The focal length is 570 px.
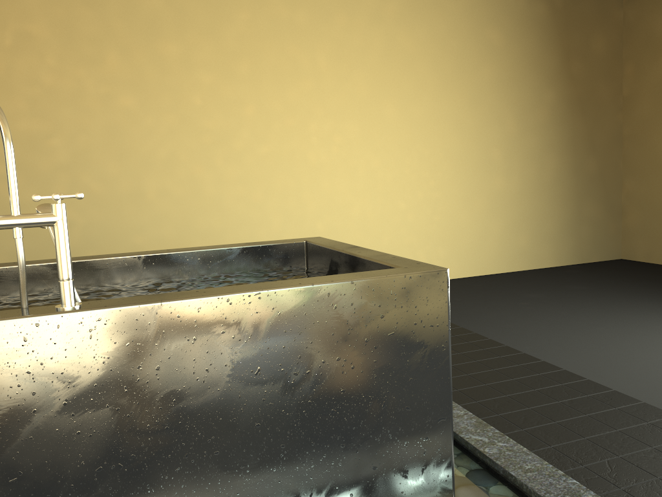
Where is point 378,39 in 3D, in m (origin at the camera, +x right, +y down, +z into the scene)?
(0.41, -1.74, 4.97)

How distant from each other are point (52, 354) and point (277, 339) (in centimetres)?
49

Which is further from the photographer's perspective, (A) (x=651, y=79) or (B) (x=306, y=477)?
(A) (x=651, y=79)

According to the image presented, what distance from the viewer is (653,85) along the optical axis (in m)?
5.59

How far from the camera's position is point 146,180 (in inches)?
174

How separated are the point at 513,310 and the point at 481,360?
3.84ft

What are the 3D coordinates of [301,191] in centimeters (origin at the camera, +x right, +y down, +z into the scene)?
(-25, -41, 486)

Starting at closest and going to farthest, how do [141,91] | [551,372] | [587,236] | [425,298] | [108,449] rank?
[108,449] < [425,298] < [551,372] < [141,91] < [587,236]

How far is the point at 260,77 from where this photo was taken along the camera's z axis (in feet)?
15.3

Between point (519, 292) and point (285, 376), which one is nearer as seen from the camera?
point (285, 376)

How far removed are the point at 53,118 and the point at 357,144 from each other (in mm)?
2389

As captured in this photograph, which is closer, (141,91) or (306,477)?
(306,477)

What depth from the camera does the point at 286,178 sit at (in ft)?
15.7

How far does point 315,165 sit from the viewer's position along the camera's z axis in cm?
488

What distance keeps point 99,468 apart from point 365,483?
65 centimetres

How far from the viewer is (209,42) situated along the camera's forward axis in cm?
450

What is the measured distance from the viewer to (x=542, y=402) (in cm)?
247

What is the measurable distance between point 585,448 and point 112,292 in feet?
5.84

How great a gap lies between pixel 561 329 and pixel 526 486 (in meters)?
2.07

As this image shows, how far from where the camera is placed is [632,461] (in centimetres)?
194

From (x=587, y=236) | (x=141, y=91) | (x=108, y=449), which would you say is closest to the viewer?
(x=108, y=449)

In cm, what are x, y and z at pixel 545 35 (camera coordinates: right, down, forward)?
(208, -198, 555)

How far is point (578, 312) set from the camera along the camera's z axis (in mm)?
3954
